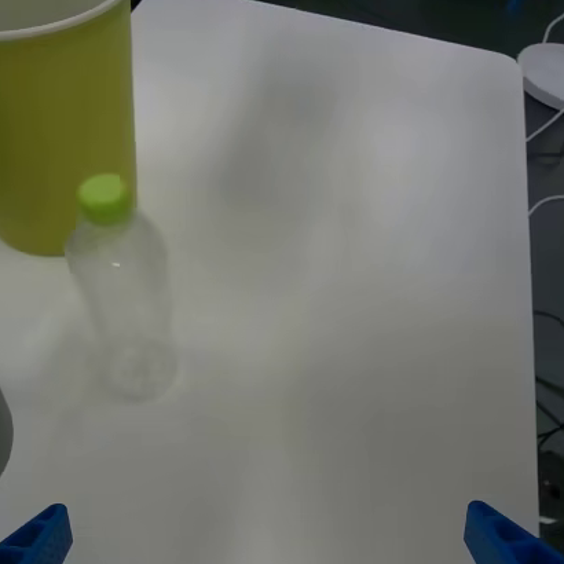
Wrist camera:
**Perspective aside, which is smaller, the lime-green cap at pixel x=107, y=198 or the bottle at pixel x=121, y=268?**
the lime-green cap

**From the bottle at pixel x=121, y=268 to the lime-green cap at pixel x=107, y=198: what is the 3D move in camera-relative left/right, up/down and forward/back? A rough figure will do.**
0.00 m to the left, then 0.04 m up, then 0.03 m back

